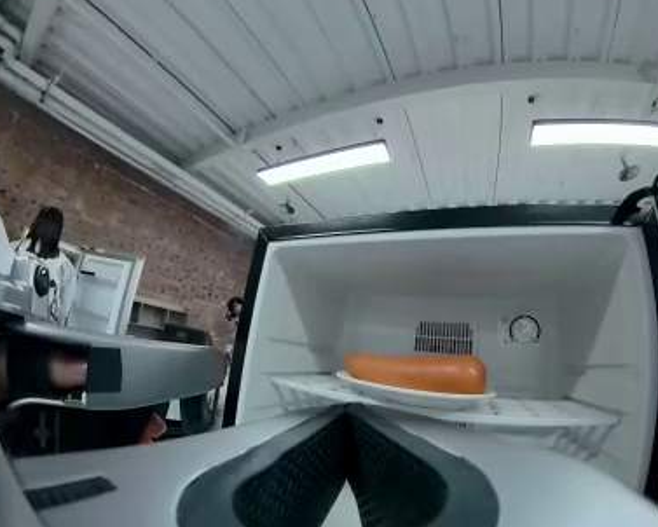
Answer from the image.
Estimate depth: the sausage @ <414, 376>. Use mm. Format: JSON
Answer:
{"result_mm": 238}
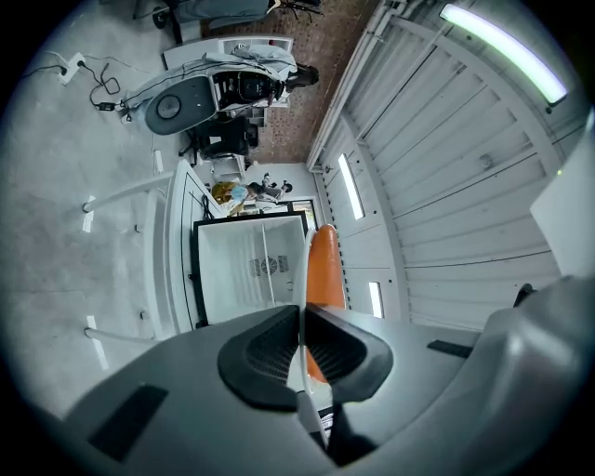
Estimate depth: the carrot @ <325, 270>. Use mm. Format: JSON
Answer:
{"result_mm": 126}
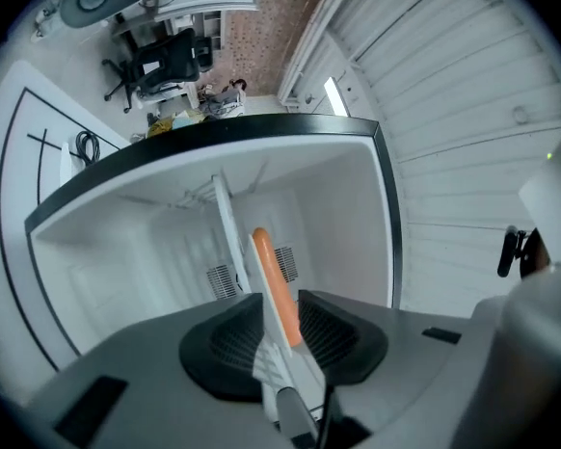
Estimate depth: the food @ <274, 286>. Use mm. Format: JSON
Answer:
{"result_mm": 170}
